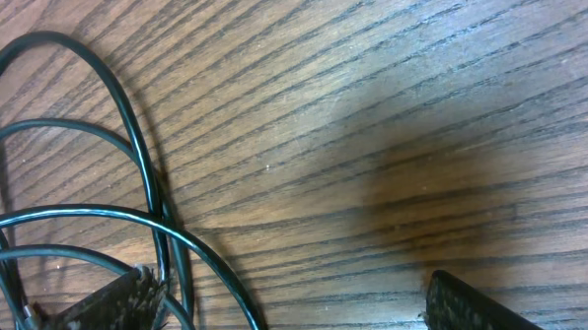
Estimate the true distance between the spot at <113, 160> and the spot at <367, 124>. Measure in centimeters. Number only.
11
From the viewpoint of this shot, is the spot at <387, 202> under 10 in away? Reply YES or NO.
YES.
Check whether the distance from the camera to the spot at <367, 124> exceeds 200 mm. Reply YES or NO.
NO.
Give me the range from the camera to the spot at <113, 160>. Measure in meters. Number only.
0.15
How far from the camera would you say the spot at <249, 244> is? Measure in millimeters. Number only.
125
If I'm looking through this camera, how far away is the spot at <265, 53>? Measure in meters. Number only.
0.11
